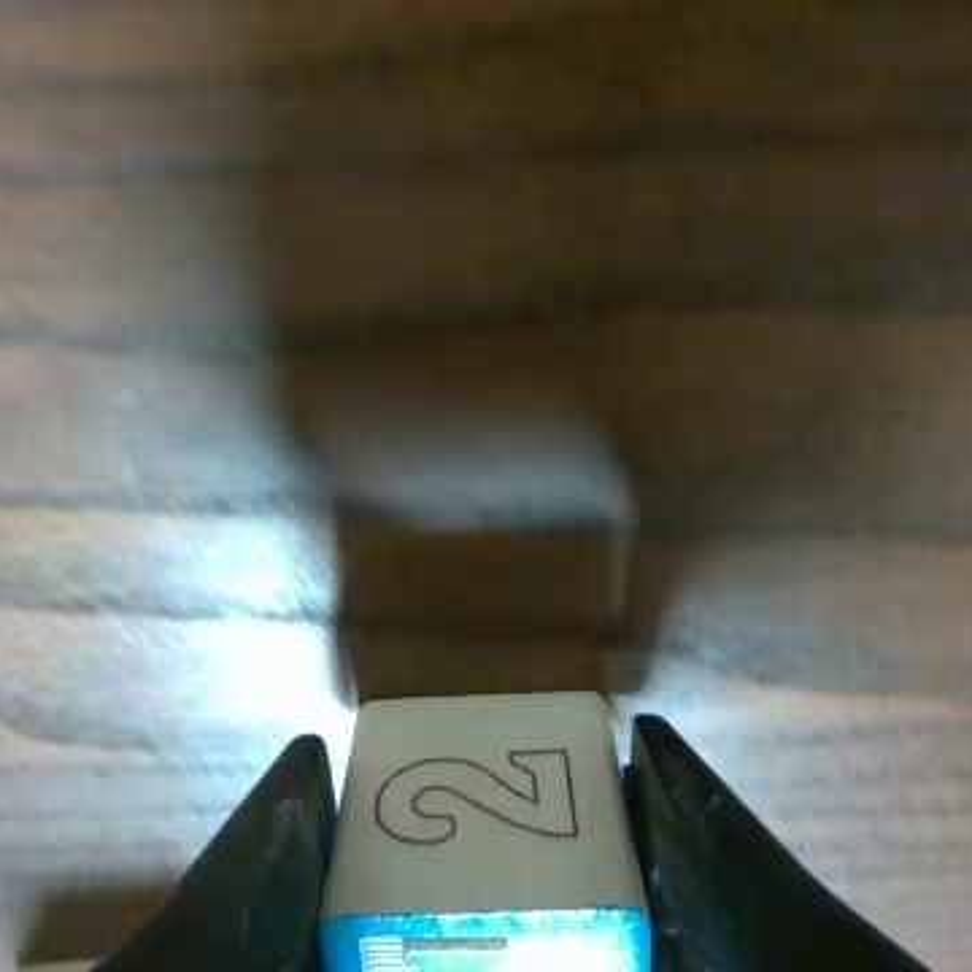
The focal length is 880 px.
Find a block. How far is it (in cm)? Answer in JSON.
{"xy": [481, 873], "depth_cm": 8.0}
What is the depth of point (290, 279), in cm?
8.6
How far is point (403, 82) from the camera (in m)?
0.078
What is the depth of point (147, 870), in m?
0.119
